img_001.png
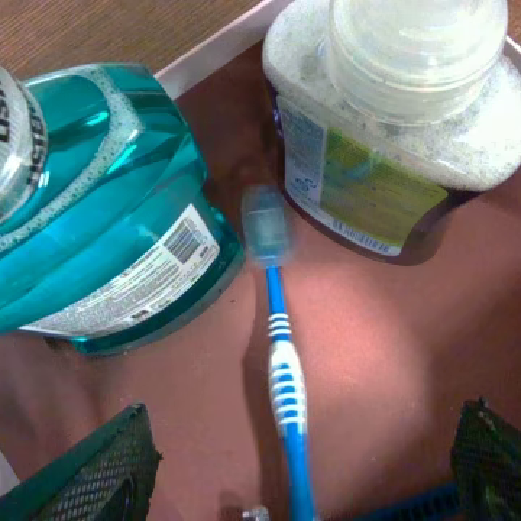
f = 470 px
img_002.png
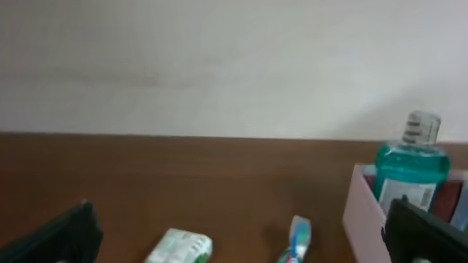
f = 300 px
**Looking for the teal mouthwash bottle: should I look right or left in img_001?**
left

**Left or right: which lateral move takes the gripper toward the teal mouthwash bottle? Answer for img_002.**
right

